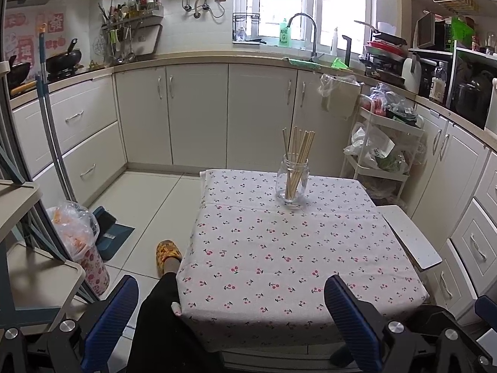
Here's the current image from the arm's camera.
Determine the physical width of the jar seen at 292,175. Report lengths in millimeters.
around 82 mm
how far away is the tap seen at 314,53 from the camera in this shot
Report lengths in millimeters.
around 1238 mm
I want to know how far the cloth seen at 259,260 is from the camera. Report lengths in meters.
around 0.454 m
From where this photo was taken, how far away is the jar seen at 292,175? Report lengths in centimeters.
around 56.8 cm
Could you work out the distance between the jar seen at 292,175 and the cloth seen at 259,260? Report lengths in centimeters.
around 24.2 cm
